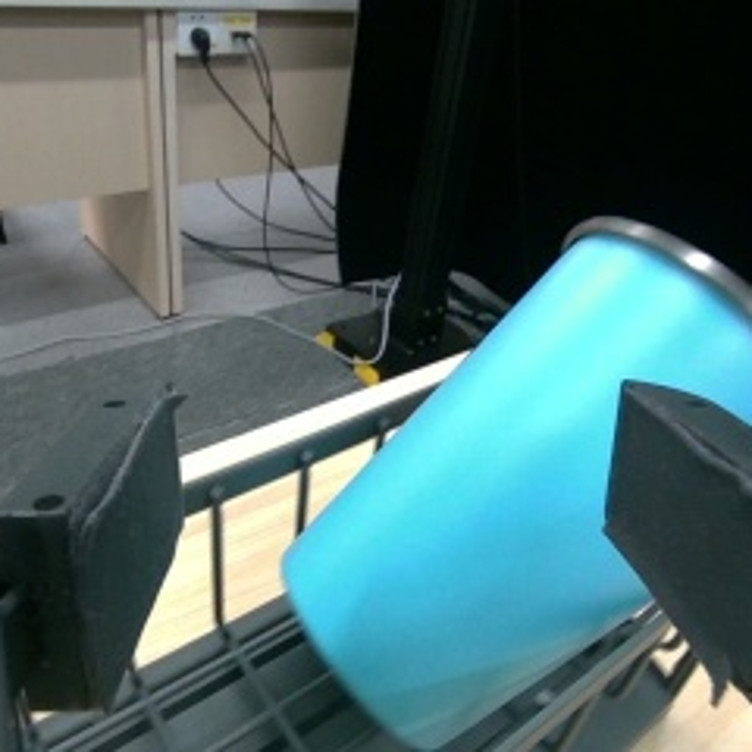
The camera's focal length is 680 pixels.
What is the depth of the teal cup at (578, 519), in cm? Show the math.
Physical span ≈ 6.9 cm
Opposite edges: (468, 359), (639, 607)
Span in pixels = sqrt((639 - 468)^2 + (607 - 359)^2) = 301 px
Distance from the camera = focal length * physical span / span in pixels = 680 * 6.9 / 301 = 15.6 cm
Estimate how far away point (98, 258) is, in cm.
183.2
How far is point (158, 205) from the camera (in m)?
1.477
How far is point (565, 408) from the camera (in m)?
0.142
